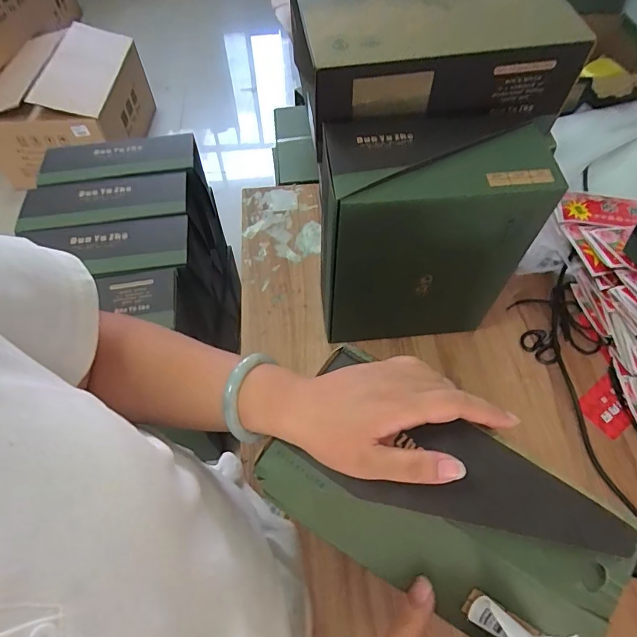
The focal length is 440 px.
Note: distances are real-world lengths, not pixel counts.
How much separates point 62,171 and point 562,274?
1.026 metres

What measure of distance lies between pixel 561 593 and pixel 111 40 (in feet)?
8.181

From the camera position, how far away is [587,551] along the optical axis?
299 millimetres

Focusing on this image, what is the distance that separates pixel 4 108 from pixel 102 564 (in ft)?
7.468

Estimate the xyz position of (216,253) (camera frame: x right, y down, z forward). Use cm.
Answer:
(-28.9, -18.4, 125.4)

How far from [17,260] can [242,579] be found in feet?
0.838

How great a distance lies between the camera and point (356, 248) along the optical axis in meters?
0.547

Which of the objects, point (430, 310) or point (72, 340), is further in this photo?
point (430, 310)

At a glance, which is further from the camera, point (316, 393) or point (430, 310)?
point (430, 310)

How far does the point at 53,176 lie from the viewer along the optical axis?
939 millimetres

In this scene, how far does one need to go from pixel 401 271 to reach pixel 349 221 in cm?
12.9

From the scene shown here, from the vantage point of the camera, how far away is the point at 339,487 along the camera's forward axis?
325 mm

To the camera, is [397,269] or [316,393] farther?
[397,269]

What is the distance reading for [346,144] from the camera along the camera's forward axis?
19.81 inches

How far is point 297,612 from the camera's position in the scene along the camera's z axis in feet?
1.272

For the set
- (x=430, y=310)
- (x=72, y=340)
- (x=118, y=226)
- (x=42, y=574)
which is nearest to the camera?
(x=42, y=574)

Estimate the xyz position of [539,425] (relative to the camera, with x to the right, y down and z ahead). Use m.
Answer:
(0.326, 0.158, 0.652)

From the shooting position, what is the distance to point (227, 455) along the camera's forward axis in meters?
0.484

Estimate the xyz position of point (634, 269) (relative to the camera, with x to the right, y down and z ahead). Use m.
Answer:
(0.487, -0.075, 0.681)

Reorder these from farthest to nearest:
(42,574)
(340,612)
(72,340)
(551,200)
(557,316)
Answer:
(557,316)
(340,612)
(551,200)
(72,340)
(42,574)

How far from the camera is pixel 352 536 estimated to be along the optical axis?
317 millimetres

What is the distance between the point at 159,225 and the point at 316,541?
0.639 m

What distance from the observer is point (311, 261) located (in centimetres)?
83.3
